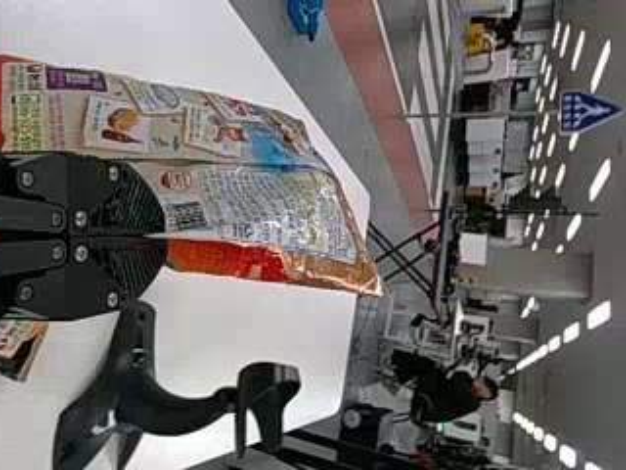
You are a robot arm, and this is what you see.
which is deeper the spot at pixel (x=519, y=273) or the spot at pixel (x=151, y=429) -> The spot at pixel (x=519, y=273).
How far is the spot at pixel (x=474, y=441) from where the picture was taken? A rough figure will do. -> 4.8 metres.
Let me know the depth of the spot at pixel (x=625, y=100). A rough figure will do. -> 6.0 metres.
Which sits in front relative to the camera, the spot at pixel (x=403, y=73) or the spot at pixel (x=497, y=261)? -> The spot at pixel (x=403, y=73).
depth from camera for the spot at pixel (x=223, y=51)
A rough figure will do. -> 0.5 metres.
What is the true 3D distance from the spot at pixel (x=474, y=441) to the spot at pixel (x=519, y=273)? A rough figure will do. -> 3.0 metres.
